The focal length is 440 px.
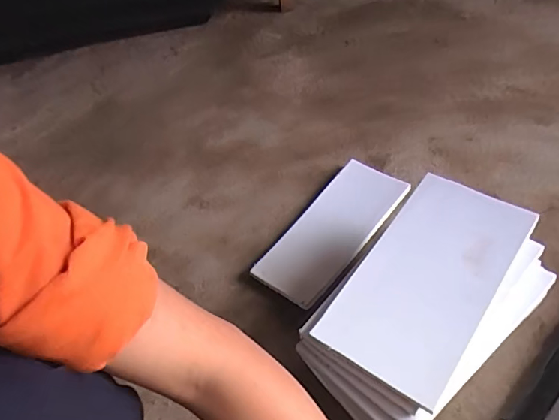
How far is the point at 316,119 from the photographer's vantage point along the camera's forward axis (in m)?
0.90

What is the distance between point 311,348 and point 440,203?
248 mm

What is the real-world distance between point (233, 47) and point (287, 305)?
0.73 meters

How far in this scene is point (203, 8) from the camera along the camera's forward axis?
1208 mm

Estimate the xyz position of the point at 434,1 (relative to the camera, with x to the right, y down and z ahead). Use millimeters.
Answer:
(401, -533, 1108)

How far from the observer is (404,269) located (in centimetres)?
52.1

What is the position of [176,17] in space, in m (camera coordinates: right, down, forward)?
(-0.270, -0.517, 1.252)

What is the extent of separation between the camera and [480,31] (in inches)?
40.60

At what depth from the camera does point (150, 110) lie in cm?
105.7

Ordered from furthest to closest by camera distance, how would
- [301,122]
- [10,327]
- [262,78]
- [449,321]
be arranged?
[262,78], [301,122], [449,321], [10,327]

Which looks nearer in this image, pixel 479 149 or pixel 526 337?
pixel 526 337

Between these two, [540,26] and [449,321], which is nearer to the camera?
[449,321]

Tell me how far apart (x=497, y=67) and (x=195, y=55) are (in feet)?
2.33

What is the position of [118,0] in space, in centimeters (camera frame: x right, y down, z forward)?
(-42.8, -56.7, 128.1)

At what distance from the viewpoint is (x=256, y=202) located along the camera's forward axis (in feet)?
2.55

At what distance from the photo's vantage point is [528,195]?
696mm

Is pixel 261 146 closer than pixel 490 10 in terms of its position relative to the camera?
Yes

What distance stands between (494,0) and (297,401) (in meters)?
1.17

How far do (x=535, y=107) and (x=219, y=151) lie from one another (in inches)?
25.04

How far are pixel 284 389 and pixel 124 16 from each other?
1.29 metres

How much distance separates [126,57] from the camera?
1157 millimetres

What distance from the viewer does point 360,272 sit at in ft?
1.74

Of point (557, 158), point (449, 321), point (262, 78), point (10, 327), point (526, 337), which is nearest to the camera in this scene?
point (10, 327)
